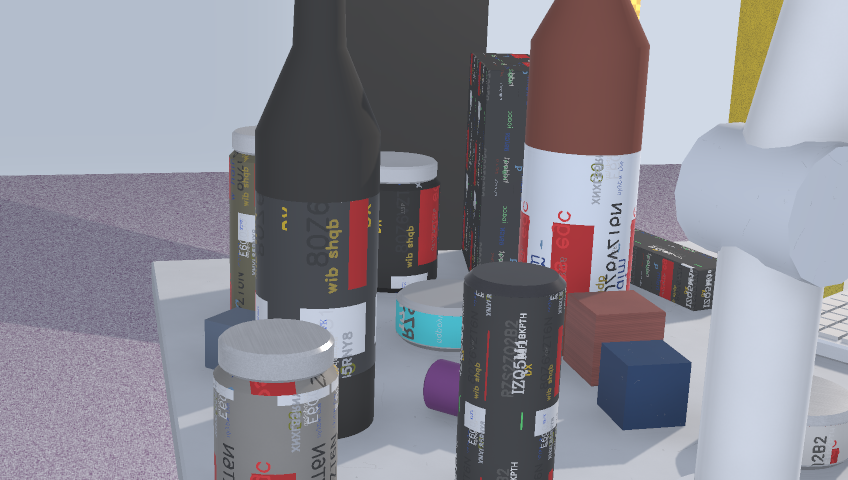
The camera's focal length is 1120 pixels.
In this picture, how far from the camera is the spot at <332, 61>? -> about 25.6 inches
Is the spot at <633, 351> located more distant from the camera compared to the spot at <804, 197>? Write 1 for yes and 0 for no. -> 1
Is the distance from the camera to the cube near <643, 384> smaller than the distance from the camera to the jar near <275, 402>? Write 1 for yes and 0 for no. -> 0
